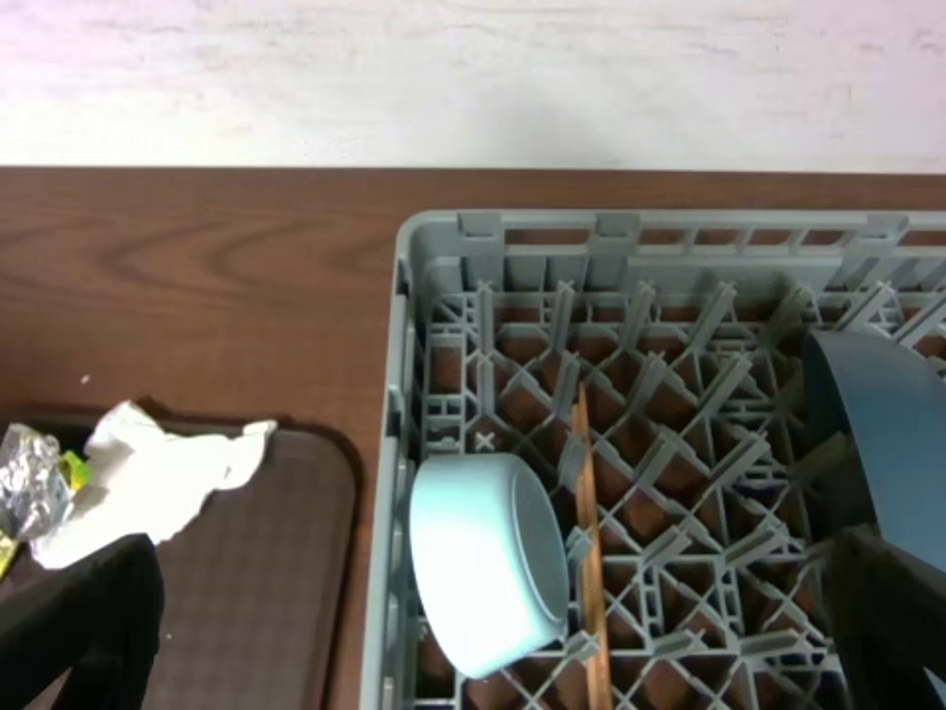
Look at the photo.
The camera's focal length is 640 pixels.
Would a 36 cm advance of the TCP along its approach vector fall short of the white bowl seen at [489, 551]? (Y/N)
N

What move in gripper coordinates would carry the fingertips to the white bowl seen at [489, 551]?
0.5 cm left, then 14.3 cm down, then 16.7 cm forward

